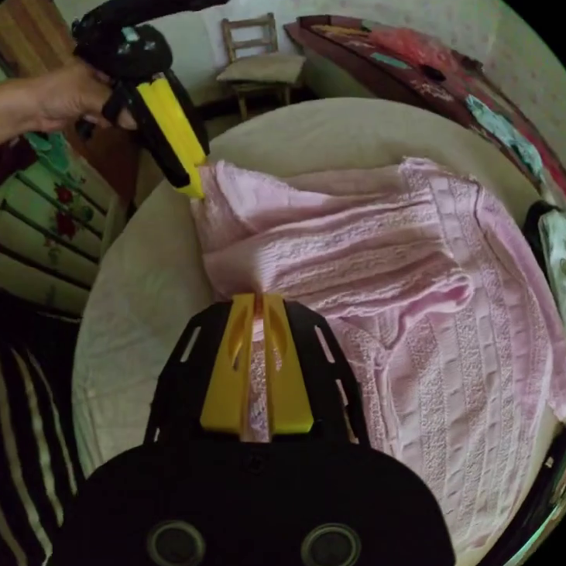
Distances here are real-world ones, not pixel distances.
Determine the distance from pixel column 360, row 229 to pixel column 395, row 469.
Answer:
17.2 cm
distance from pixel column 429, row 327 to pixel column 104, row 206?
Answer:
107.3 cm
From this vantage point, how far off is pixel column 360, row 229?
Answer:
18.1 cm
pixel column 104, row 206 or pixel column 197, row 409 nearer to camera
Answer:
pixel column 197, row 409
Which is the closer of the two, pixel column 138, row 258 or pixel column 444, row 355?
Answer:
pixel column 444, row 355
